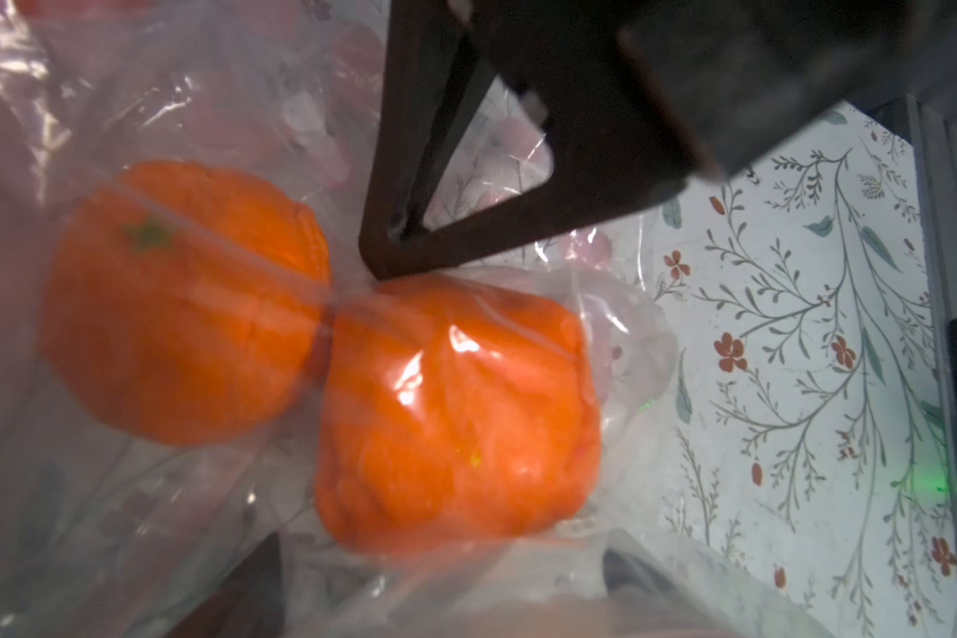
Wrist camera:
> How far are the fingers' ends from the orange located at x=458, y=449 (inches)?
1.2 in
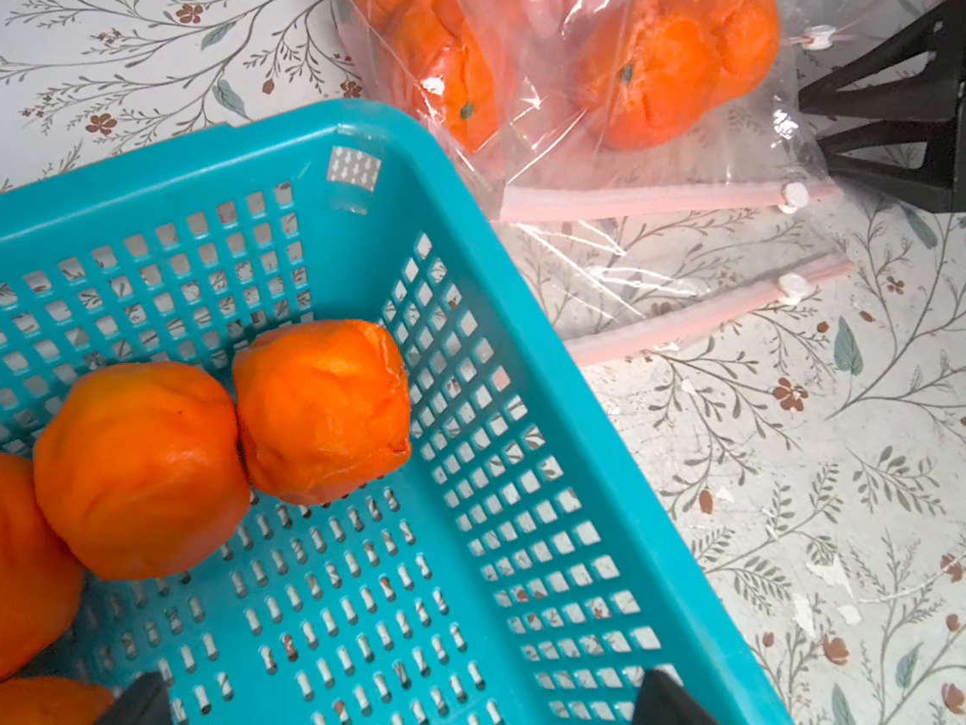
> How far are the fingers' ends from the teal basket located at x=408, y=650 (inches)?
6.0 in
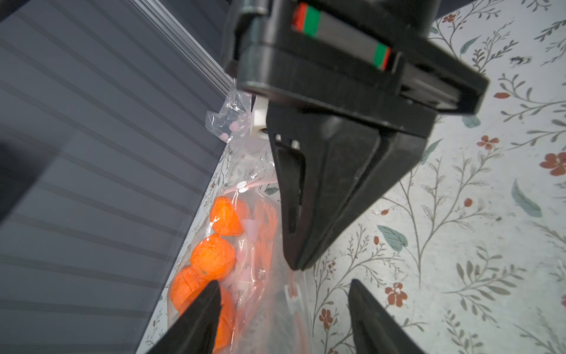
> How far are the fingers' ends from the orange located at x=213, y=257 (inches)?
9.2 in
